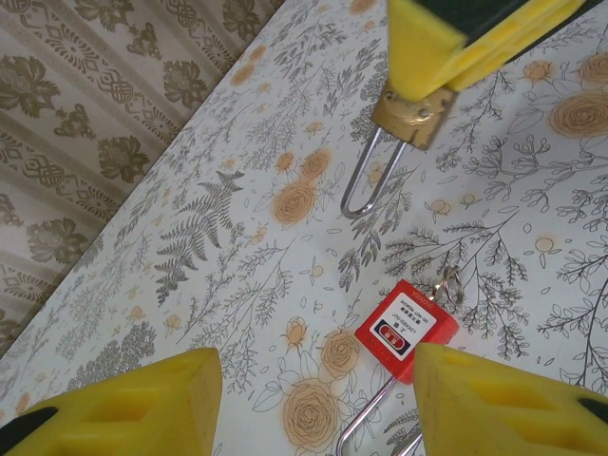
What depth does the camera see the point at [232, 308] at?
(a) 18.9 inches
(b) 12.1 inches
(b) 12.1 inches
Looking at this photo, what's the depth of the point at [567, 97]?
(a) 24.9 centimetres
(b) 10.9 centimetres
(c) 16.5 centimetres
(a) 24.9 centimetres
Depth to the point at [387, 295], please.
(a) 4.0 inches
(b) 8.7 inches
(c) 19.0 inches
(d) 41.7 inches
(b) 8.7 inches
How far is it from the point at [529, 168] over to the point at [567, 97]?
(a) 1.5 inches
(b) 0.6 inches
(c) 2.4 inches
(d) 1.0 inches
(c) 2.4 inches
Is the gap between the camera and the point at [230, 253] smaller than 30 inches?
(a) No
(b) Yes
(b) Yes
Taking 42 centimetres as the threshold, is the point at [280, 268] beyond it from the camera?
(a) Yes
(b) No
(b) No
